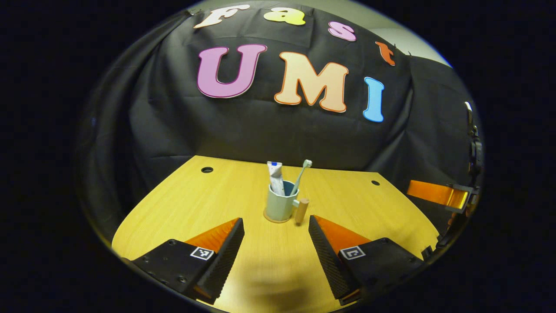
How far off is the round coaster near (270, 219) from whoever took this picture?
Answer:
327 mm
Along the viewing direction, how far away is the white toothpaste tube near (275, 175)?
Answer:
303 mm
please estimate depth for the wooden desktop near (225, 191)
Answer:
409 mm
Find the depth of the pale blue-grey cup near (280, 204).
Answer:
301 mm
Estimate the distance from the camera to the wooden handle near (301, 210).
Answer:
296 mm
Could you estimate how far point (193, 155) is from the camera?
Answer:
598 mm
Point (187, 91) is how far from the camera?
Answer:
446 mm
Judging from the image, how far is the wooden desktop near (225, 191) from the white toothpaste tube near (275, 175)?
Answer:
207 mm
